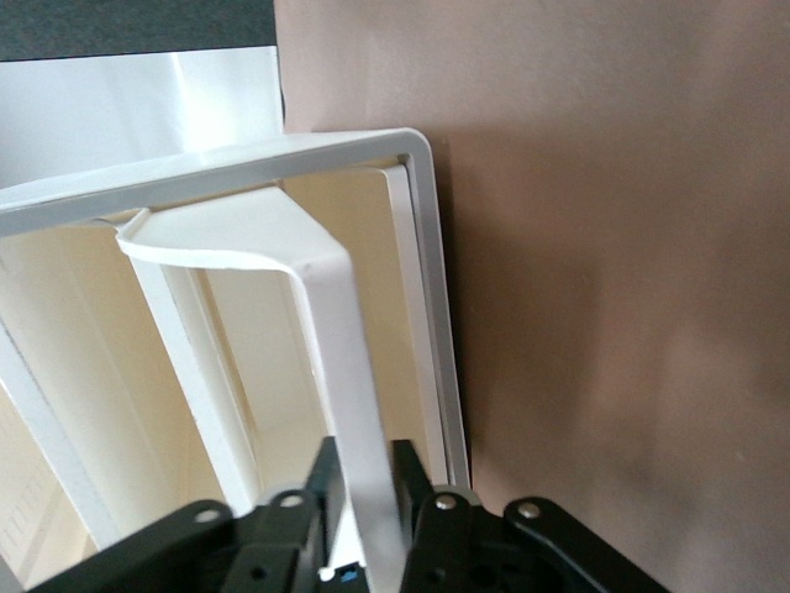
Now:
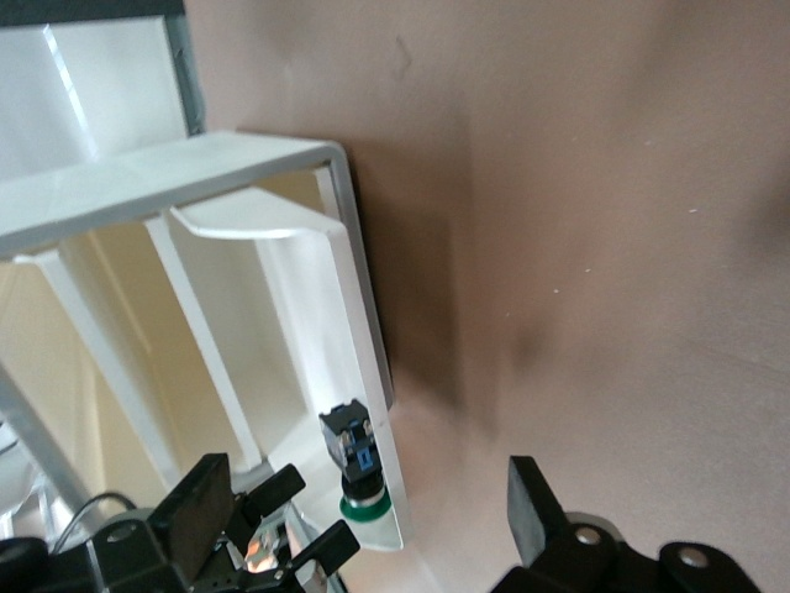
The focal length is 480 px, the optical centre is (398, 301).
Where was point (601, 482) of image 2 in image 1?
out of view
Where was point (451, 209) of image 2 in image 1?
[621, 241]
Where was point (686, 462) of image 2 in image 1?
out of view
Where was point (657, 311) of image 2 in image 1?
out of view
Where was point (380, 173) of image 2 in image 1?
[488, 178]
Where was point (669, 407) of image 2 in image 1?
out of view
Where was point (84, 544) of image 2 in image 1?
on the gripper
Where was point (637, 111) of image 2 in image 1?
out of view
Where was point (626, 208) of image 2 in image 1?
out of view
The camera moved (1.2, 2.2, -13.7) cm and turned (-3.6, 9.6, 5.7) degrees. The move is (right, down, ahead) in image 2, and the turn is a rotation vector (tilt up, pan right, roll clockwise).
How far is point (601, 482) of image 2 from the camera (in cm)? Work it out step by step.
Same point in image 1: out of view, so can't triangulate
Depth by eye: about 27.7 cm
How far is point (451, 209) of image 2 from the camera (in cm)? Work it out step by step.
Same point in image 1: (621, 241)
Lens distortion: small
Without the rotation = (621, 241) rotated by (3.6, -9.6, -5.7) degrees = (523, 198)
Parallax in x = 523 - 451 = 72 px
Pixels from centre = 523 - 398 = 125 px
Depth = (focal length * move right - pixels from centre * move ahead) / parallax = (480 * 1.2 - 125 * (-13.7)) / 72 = (576 - (-1712.5)) / 72 = 2288.5 / 72 = 31.8 cm
